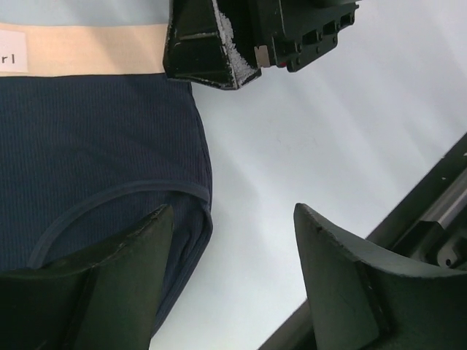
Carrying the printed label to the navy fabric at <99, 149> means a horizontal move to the right in the frame.
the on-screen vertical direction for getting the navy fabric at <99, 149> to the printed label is up
